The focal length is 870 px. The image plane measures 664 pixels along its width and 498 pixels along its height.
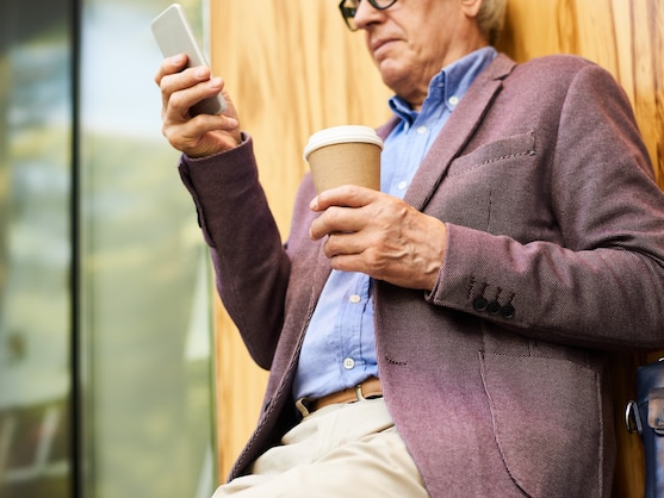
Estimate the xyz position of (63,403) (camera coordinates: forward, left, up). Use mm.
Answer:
(3072, 952, -548)

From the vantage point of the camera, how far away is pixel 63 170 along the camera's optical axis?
3.22 m

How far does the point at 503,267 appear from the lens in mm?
1133

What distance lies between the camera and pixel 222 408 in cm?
237

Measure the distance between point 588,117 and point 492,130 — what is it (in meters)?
0.15

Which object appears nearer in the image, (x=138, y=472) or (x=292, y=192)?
(x=292, y=192)

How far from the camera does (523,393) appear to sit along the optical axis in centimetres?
115

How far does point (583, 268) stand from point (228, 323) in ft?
4.54

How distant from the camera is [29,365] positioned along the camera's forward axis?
3.16 meters

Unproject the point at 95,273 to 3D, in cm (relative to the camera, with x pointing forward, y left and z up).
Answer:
(312, 85, -9)

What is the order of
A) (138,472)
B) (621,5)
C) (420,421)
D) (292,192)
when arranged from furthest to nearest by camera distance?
(138,472) > (292,192) > (621,5) > (420,421)

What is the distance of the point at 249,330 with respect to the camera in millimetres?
1568

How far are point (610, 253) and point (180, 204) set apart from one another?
73.9 inches

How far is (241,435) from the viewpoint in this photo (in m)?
2.30

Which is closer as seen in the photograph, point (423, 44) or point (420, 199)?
point (420, 199)

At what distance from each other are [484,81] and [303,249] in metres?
0.43

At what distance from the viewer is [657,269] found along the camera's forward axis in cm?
119

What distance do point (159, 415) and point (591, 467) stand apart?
1868mm

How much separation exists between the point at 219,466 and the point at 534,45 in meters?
1.38

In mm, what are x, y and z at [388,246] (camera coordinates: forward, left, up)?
(1147, -74, 4)

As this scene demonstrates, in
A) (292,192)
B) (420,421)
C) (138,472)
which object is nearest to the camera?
(420,421)

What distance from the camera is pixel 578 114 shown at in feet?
4.23

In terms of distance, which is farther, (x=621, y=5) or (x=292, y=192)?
(x=292, y=192)
